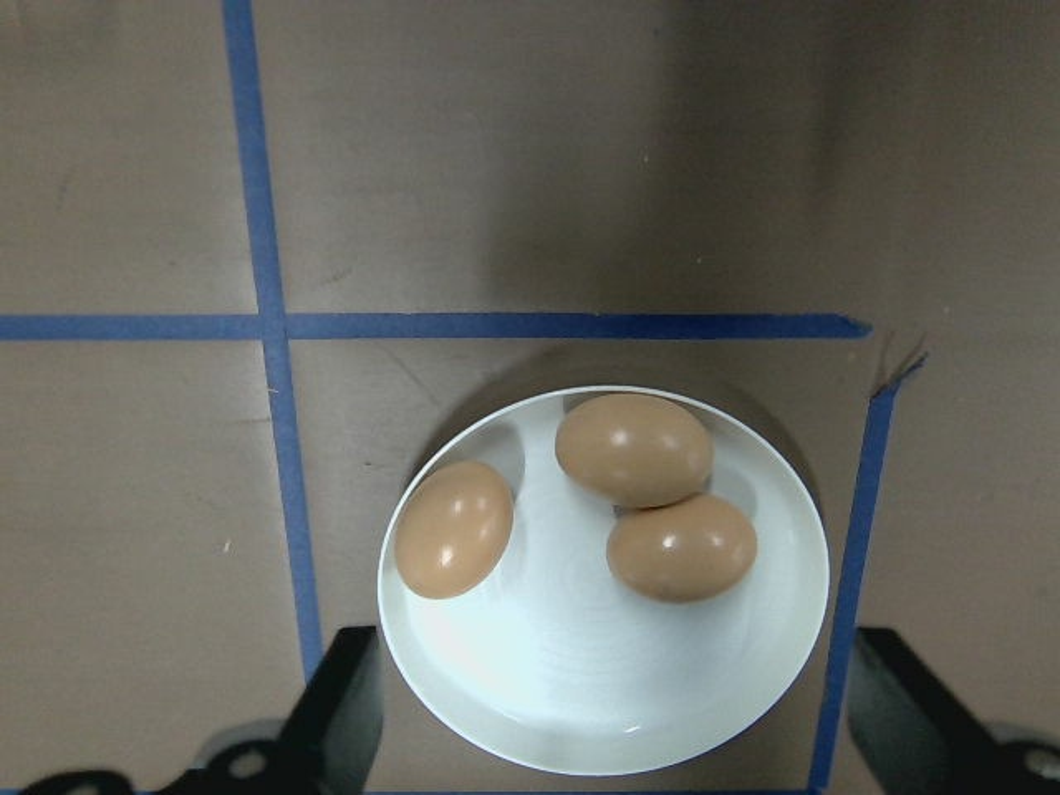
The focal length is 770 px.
Set the gripper width for the egg near (454, 522): how wide is it?
A) 12 cm
B) 7 cm
C) 21 cm
D) 4 cm
D
Please report the distance between the lens and the egg near (454, 522).
A) 28 cm
B) 15 cm
A
